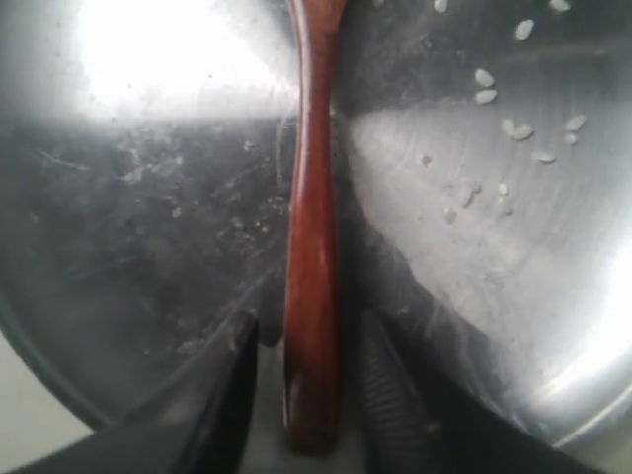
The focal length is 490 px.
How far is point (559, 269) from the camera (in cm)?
12.6
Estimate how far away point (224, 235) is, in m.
0.13
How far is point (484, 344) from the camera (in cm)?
12.7
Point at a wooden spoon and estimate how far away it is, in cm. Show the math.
Position in the image: (312, 384)
Edges: (290, 226), (334, 227)
Size in the image = sqrt((334 - 290)^2 + (227 - 226)^2) = 44 px
True size ≈ 1.0 cm
Depth = focal length * true size / size in the image = 490 * 1.0 / 44 = 11.1 cm
